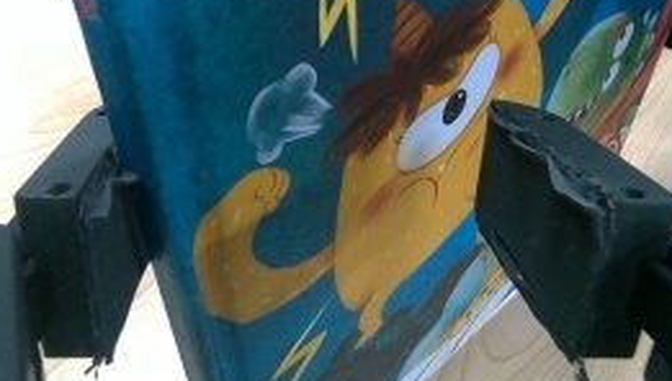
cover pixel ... x=359, y=96
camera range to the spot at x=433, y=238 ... 14.7 centimetres
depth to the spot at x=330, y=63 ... 8.4 centimetres
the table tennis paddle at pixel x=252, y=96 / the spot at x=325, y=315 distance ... Table tennis paddle not found
